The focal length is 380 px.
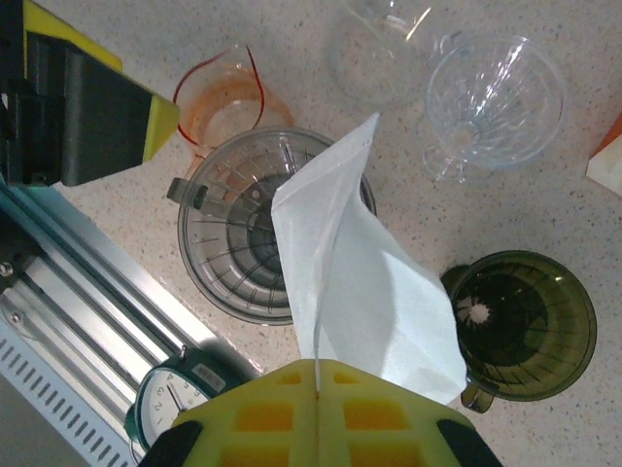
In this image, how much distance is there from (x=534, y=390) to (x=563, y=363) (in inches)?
1.21

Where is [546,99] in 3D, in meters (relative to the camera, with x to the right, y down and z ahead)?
(0.182, -0.107, 0.292)

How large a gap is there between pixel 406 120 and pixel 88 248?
349mm

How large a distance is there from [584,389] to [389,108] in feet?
1.03

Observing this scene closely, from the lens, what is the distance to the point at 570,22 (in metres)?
0.37

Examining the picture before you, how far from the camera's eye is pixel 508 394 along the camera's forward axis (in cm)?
26.6

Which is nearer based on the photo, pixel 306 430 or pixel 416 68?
pixel 306 430

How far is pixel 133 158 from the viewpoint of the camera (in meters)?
0.19

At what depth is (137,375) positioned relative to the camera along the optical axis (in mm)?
372

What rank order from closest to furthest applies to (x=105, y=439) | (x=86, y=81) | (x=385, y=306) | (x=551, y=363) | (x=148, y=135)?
(x=385, y=306)
(x=86, y=81)
(x=148, y=135)
(x=551, y=363)
(x=105, y=439)

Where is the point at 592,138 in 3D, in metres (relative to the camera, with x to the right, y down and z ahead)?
(0.266, -0.094, 0.357)

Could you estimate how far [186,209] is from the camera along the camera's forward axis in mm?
208

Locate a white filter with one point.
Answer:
[362,282]

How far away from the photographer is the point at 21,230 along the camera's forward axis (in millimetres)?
398

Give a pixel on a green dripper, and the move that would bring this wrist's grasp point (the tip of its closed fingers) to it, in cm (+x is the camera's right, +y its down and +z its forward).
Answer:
[530, 326], offset (17.8, 3.9, 21.8)

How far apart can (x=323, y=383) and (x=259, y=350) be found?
11.97 inches

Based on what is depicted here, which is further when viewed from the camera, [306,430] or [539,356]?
[539,356]

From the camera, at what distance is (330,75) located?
38.5cm

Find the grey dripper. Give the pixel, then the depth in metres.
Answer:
(224, 233), 0.225 metres

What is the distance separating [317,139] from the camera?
0.20 metres
